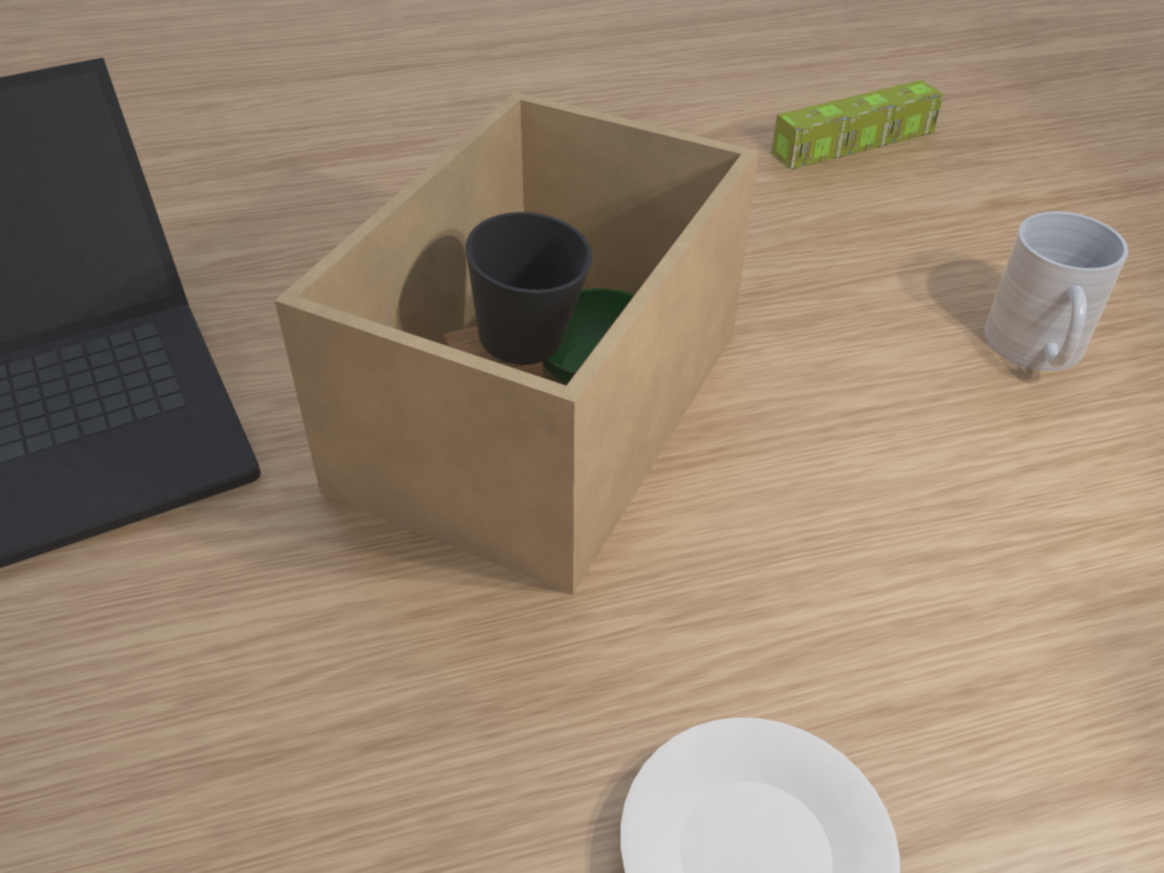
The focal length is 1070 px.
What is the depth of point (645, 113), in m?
1.162
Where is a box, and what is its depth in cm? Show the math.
Pixel: (856, 123)
Edges: (850, 97), (864, 150)
Apparent size = √((864 − 850)² + (150 − 97)²) = 55 px
Real size ≈ 5.5 cm
Depth = focal length × real size / apparent size = 1070 × 5.5 / 55 = 107.0 cm
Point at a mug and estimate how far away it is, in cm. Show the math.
Pixel: (1054, 290)
Edges: (1029, 367), (1082, 215)
Apparent size = √((1082 − 1029)² + (367 − 215)²) = 161 px
Real size ≈ 12.6 cm
Depth = focal length × real size / apparent size = 1070 × 12.6 / 161 = 83.7 cm
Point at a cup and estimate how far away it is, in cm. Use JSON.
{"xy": [530, 266], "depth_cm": 77.8}
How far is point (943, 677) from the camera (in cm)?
65.3
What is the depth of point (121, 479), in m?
0.748
